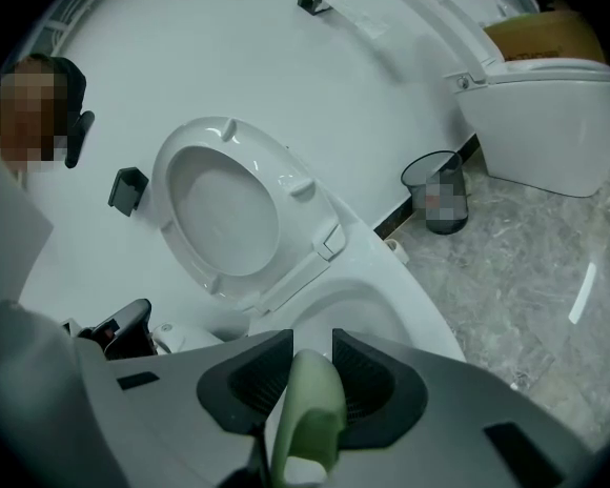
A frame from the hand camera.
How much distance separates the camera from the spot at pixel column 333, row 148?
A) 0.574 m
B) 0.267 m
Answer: A
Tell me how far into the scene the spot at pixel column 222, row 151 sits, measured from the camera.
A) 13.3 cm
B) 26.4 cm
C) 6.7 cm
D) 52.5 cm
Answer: B
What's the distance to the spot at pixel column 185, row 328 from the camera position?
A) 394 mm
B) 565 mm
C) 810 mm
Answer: B
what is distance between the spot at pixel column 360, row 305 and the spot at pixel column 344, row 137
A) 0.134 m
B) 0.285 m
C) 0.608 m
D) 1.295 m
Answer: C
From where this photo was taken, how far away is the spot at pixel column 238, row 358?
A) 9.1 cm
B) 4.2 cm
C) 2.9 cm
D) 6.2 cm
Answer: D
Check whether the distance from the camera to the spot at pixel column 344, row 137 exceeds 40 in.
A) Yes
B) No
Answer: B
